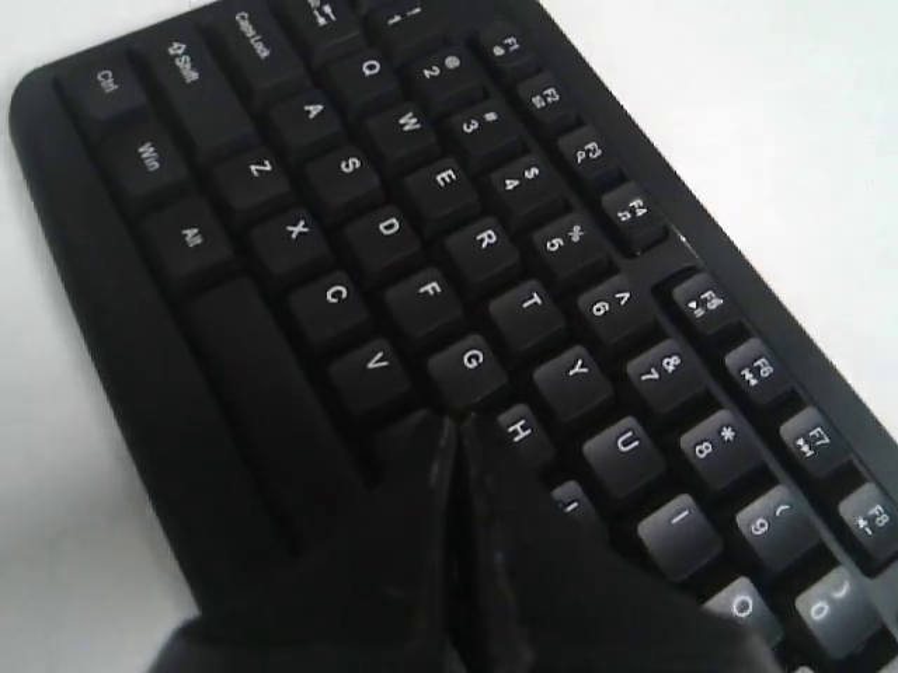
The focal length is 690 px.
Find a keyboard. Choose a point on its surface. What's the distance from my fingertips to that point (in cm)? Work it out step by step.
Where the fingertips would meet: at (457, 503), depth: about 12.0 cm
Keyboard: at (423, 211), depth: about 16.4 cm
Forward = object depth - fingertip depth = 16.4 - 12.0 = 4.4 cm
Right of the fingertips: about -0.8 cm
Down from the fingertips: about -5.7 cm
Total distance = sqrt(forward^2 + right^2 + down^2) = sqrt(4.4^2 + (-0.8)^2 + (-5.7)^2) = 7.2 cm
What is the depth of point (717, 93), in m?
0.217
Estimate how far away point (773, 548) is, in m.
0.141
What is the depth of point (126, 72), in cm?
17.2
